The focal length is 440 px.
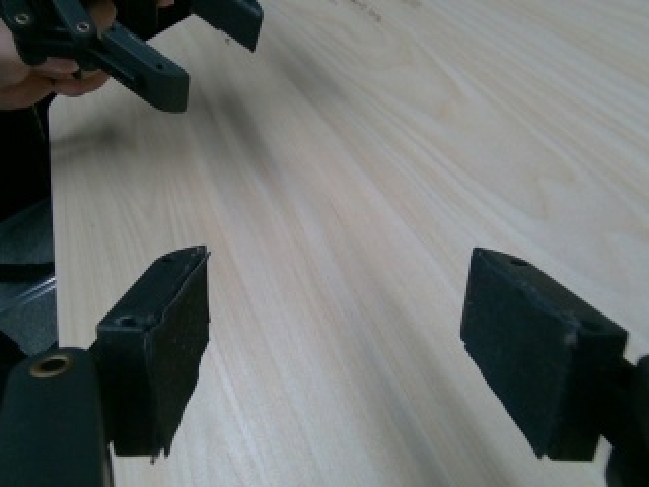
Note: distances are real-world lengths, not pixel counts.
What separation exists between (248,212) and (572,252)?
0.508 feet

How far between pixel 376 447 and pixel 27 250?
4.679 feet

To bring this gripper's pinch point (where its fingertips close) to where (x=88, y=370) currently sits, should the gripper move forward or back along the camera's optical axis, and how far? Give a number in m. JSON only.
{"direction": "back", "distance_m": 0.050}

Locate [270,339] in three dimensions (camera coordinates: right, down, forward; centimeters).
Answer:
(-2.4, 4.3, 19.6)

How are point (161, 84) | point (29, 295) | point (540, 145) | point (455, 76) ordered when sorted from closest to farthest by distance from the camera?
point (161, 84), point (540, 145), point (455, 76), point (29, 295)

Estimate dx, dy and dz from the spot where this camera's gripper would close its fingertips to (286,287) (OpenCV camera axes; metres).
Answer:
(-0.019, 0.014, 0.097)

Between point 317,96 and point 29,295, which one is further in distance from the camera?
point 29,295

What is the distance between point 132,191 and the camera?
281 millimetres

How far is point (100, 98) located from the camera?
1.188 ft

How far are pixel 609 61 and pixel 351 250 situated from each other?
6.35 inches

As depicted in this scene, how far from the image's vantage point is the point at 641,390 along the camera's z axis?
6.6 centimetres

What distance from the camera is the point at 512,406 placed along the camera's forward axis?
3.43 inches

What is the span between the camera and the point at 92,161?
31.3 cm

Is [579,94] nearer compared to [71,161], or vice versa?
[579,94]

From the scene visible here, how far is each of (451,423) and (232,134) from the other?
0.212 metres

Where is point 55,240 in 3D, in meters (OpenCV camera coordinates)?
(-0.175, -0.002, 0.274)

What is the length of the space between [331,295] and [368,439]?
6.3 cm

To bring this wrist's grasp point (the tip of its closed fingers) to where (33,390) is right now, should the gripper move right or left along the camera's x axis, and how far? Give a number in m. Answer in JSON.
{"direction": "left", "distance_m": 0.041}

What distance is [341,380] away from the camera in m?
0.179

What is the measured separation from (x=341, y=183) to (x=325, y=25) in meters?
0.157

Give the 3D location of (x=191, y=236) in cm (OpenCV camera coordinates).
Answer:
(-7.5, -0.4, 24.4)

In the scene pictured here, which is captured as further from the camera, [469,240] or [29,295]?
[29,295]

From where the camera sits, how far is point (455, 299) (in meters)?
0.184

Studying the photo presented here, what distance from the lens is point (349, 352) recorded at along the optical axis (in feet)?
0.603

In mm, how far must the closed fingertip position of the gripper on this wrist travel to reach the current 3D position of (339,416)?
84

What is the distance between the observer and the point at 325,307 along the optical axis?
0.650ft

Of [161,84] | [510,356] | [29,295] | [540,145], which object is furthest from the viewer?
[29,295]
